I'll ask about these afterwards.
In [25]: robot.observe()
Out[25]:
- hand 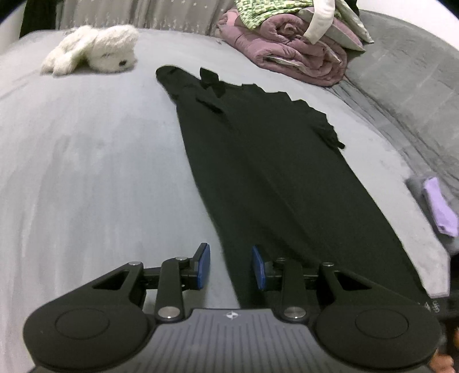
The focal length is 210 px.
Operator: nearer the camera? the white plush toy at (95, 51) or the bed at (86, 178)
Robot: the bed
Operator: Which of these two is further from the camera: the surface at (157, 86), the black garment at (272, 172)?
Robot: the surface at (157, 86)
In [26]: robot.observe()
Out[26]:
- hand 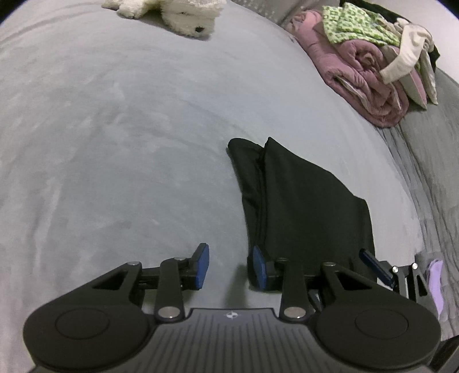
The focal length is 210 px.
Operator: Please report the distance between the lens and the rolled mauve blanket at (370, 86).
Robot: 70.6 cm
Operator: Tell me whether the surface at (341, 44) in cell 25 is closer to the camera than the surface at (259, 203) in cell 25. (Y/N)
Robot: N
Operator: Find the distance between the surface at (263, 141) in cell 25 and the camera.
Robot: 33.0 cm
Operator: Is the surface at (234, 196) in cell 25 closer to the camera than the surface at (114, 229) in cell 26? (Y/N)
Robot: N
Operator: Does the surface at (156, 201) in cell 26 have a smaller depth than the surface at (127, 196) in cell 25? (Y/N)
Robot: Y
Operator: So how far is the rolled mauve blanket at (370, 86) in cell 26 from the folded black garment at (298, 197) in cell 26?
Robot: 88.6 cm
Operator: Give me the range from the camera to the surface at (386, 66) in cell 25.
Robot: 67.6 cm
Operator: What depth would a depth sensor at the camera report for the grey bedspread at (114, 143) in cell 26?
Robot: 16.3 cm
